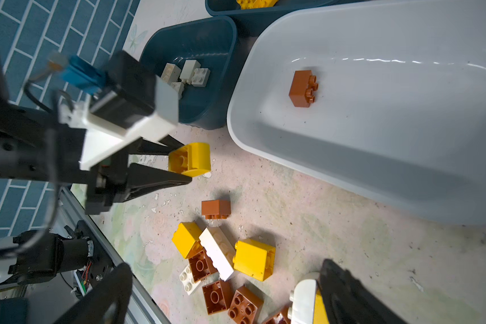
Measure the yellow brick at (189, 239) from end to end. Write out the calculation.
True span ≈ 4.9 cm
Edge pixels: (179, 224), (198, 252)
Apparent span = sqrt((198 - 179)^2 + (252 - 224)^2) = 34 px
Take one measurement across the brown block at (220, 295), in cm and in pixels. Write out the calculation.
True span ≈ 3.9 cm
Edge pixels: (204, 299), (231, 293)
Apparent span = sqrt((231 - 204)^2 + (299 - 293)^2) = 28 px
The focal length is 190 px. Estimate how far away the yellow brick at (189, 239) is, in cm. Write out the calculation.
Distance = focal length * true span / apparent span = 190 * 4.9 / 34 = 27.4 cm
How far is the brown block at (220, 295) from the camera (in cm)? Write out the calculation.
Distance = focal length * true span / apparent span = 190 * 3.9 / 28 = 26.5 cm
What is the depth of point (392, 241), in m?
0.187
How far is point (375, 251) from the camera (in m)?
0.192
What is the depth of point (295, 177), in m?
0.247
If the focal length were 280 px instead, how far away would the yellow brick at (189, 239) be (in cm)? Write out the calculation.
Distance = focal length * true span / apparent span = 280 * 4.9 / 34 = 40.4 cm
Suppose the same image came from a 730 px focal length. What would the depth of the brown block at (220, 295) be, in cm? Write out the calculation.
Distance = focal length * true span / apparent span = 730 * 3.9 / 28 = 101.7 cm
